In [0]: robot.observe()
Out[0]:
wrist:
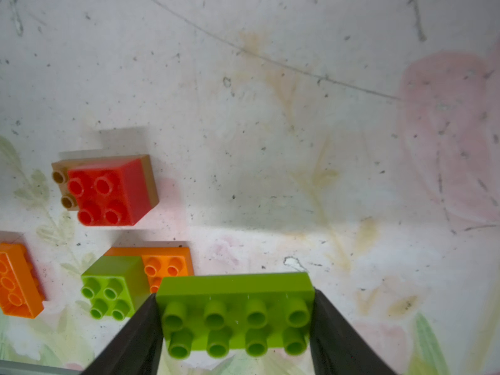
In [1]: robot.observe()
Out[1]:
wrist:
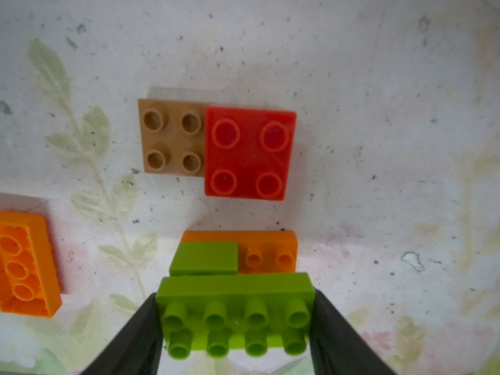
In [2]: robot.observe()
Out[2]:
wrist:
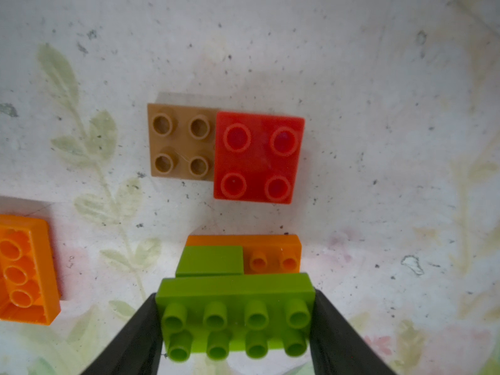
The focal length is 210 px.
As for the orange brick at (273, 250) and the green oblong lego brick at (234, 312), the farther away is the orange brick.
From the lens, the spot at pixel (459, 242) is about 13.4 centimeters away.
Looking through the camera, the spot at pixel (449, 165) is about 11.7 centimeters away.
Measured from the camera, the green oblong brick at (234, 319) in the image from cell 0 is 8.7 centimeters away.
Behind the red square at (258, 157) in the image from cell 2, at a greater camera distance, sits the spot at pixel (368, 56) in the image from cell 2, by 2.0 centimeters.
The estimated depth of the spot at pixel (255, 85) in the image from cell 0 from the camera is 11.0 centimeters.
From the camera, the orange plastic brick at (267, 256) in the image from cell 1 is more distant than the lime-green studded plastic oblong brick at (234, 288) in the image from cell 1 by 3.0 centimeters.
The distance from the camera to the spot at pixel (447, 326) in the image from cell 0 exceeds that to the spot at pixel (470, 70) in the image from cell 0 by 4.9 centimeters.
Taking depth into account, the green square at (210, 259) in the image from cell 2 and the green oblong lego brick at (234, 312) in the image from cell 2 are 2.5 centimeters apart.
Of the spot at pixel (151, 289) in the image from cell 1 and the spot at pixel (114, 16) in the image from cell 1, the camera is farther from the spot at pixel (151, 289) in the image from cell 1.
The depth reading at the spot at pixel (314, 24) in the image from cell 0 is 10.0 centimeters.
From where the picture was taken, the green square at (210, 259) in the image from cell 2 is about 10.1 centimeters away.
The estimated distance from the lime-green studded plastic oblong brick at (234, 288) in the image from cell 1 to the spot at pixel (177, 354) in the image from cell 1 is 3.5 centimeters.
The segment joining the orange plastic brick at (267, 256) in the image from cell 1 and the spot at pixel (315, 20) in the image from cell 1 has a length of 10.5 centimeters.
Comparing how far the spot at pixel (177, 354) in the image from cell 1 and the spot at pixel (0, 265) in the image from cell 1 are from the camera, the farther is the spot at pixel (0, 265) in the image from cell 1.
